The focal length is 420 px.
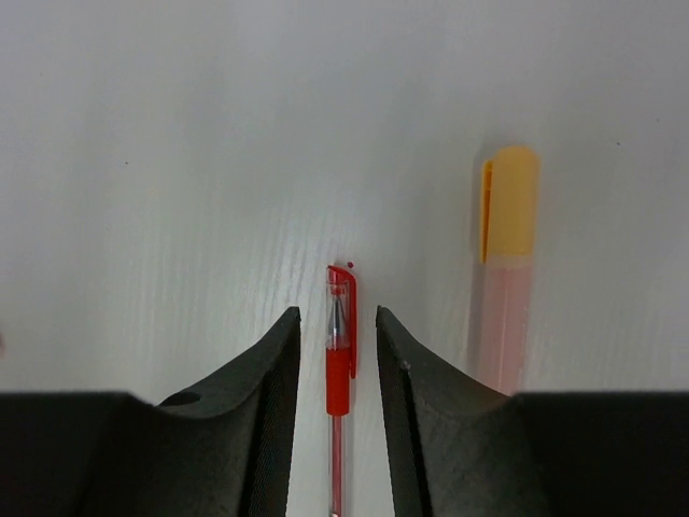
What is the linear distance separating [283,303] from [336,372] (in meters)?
0.039

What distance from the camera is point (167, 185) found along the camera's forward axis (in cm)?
19.9

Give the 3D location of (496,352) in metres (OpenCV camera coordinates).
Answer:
(0.062, 0.037, 0.168)

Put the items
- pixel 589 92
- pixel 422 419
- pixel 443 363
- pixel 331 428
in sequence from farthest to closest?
pixel 331 428 → pixel 589 92 → pixel 443 363 → pixel 422 419

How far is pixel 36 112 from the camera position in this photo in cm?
20.8

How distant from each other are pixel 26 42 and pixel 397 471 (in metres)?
0.255

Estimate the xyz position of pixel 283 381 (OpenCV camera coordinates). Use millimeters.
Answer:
(-14, 29, 100)

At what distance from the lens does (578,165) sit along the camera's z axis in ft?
0.552

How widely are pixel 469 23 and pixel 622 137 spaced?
7.6 centimetres

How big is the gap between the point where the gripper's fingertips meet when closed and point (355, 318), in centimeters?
3.9

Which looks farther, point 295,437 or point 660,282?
point 295,437

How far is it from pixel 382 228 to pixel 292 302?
2.07 inches

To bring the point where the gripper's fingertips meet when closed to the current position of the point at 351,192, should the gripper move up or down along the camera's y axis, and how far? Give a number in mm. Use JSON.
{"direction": "up", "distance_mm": 50}

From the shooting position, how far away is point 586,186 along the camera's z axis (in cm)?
16.8

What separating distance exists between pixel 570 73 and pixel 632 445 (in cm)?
17.4

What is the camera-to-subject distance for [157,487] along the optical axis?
0.042 m

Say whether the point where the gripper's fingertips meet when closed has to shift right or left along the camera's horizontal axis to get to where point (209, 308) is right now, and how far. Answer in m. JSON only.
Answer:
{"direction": "left", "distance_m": 0.061}

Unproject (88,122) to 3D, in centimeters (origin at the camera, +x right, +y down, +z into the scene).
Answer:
(-12.4, -6.7, 20.3)

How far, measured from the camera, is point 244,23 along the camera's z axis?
0.614 feet

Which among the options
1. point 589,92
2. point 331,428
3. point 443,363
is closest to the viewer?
point 443,363

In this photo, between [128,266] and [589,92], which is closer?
[589,92]

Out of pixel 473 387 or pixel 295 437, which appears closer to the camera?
pixel 473 387

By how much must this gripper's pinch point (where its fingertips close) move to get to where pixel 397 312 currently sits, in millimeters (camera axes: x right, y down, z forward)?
(26, 3, 35)

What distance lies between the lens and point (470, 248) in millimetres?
177

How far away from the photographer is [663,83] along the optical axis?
161 millimetres

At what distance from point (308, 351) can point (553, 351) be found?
105 millimetres

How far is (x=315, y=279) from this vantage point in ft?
0.622
